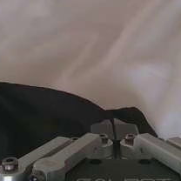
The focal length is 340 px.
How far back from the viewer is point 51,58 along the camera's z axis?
0.362 m

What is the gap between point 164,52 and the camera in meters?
0.341

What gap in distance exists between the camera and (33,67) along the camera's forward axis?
35.8 cm

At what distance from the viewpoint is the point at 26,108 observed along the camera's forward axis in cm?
29.9

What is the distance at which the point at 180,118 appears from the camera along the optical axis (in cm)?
28.5

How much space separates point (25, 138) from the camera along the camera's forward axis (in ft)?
0.910

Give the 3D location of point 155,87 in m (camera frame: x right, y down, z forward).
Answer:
(0.059, -0.003, 0.313)

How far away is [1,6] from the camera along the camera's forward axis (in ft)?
1.480

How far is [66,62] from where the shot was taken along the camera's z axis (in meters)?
0.355

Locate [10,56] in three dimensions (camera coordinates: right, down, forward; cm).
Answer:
(-8.7, -3.7, 37.6)

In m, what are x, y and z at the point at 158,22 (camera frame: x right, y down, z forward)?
(0.077, -0.077, 0.375)

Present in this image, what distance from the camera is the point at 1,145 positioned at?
267 millimetres
